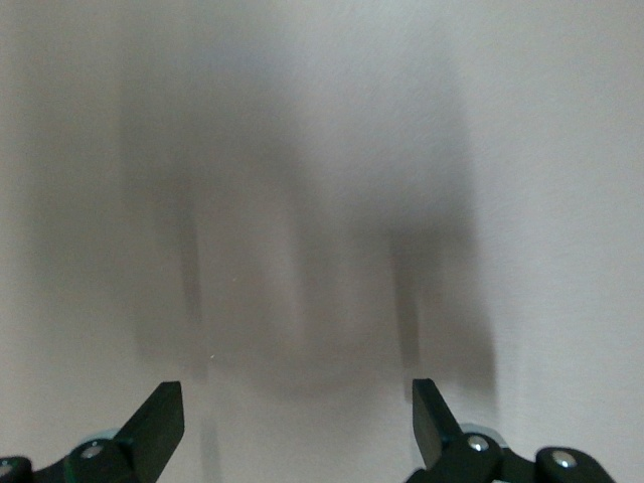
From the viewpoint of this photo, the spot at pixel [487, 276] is 152mm away.
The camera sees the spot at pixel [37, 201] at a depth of 186mm.
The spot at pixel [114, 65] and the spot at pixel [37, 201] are 75mm apart.
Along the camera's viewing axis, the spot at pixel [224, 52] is 170mm out.
